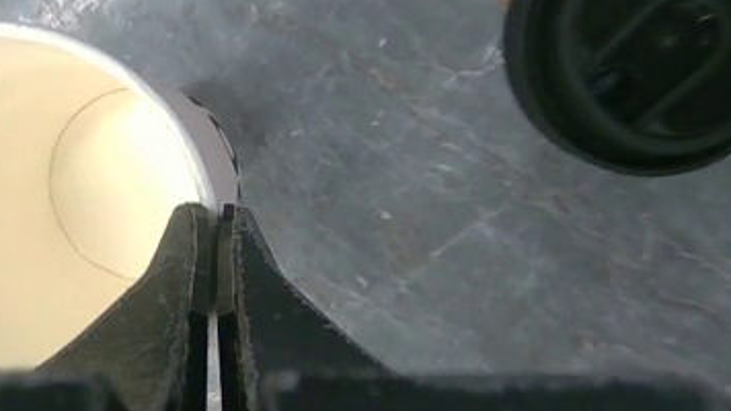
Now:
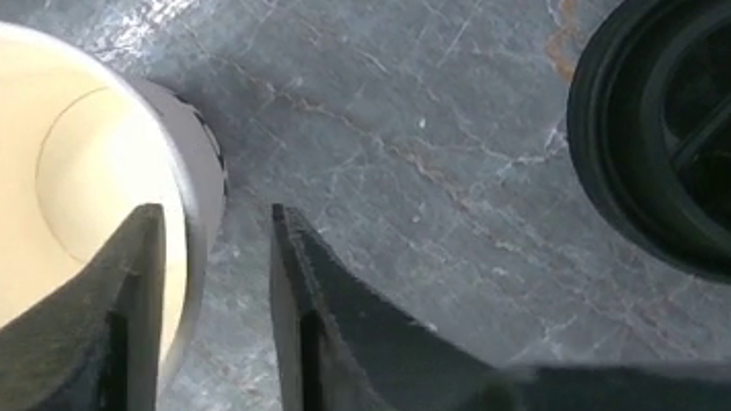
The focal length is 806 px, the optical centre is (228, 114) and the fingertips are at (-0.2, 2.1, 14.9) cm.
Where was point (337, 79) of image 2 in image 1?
[312, 3]
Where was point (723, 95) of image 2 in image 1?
[624, 18]
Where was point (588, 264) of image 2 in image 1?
[516, 161]
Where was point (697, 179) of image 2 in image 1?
[602, 88]
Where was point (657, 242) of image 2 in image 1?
[572, 141]
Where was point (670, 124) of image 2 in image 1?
[582, 42]
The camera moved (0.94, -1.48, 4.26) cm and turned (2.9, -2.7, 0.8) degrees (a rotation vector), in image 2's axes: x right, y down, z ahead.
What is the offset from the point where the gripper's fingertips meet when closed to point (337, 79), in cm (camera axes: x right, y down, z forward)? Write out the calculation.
Same point in image 1: (312, 3)
Lens distortion: small
Corrected for the turn = (312, 3) rotated by (-2.9, 2.7, -0.8) degrees = (349, 42)
Parallax in y = 42 - 79 = -37 px
Pixels from centre = 42 - 114 = -72 px
Depth = (focal length * move down - pixels from centre * move ahead) / parallax = (806 * (-1.48) - (-72) * 4.26) / (-37) = (-1192.88 - (-306.72)) / (-37) = -886.16 / (-37) = 24.0 cm
Right of the camera = (x - centre x) * depth / focal length = (337 - 228) * 24.0 / 806 = 3.2 cm
Down from the camera = (y - centre y) * depth / focal length = (79 - 114) * 24.0 / 806 = -1.0 cm
Offset = (right, down, depth) - fingertips = (3.2, -1.0, 24.0) - (-0.2, 2.1, 14.9) = (3.4, -3.1, 9.1) cm
Between the fingers? no
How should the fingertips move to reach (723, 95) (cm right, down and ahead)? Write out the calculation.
Same point in image 1: (624, 18)
Lens distortion: small
Corrected for the turn = (624, 18) rotated by (-2.9, 2.7, -0.8) degrees = (669, 51)
Parallax in x = 669 - 723 = -54 px
Pixels from centre = 669 - 228 = 441 px
Depth = (focal length * move right - pixels from centre * move ahead) / parallax = (806 * 0.94 - 441 * 4.26) / (-54) = (757.64 - 1878.66) / (-54) = -1121.02 / (-54) = 20.8 cm
Right of the camera ~ 13.0 cm
Down from the camera ~ -0.5 cm
Offset = (right, down, depth) - fingertips = (13.0, -0.5, 20.8) - (-0.2, 2.1, 14.9) = (13.2, -2.6, 5.9) cm
Between the fingers? no
